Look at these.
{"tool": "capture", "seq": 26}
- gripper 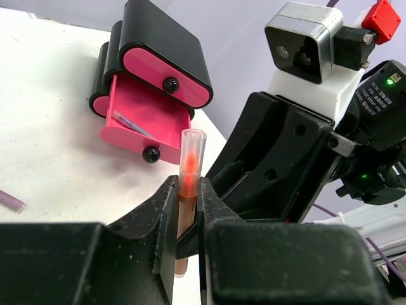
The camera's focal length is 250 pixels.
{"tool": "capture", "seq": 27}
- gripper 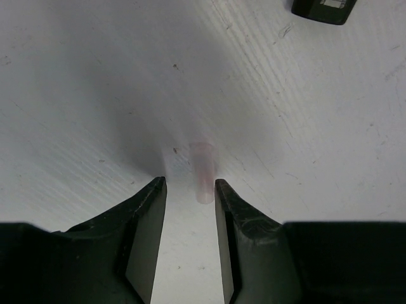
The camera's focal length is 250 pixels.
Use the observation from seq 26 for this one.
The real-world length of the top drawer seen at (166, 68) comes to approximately 17.9cm.
